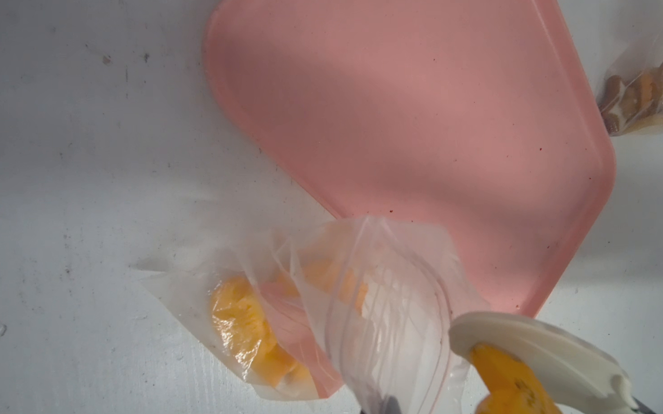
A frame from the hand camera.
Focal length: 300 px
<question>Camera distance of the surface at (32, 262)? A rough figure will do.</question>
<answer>0.15 meters</answer>
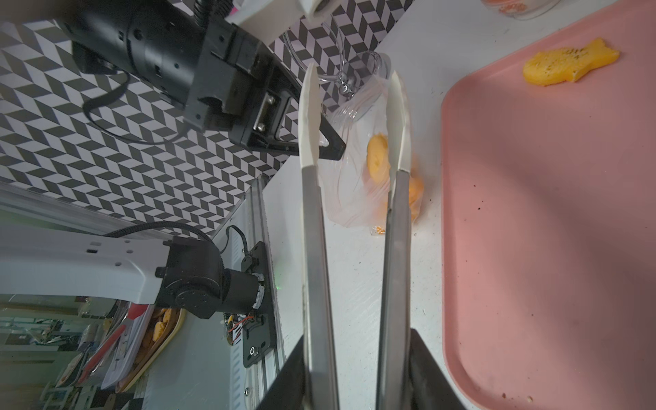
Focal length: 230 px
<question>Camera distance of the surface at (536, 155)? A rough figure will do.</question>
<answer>0.20 meters</answer>
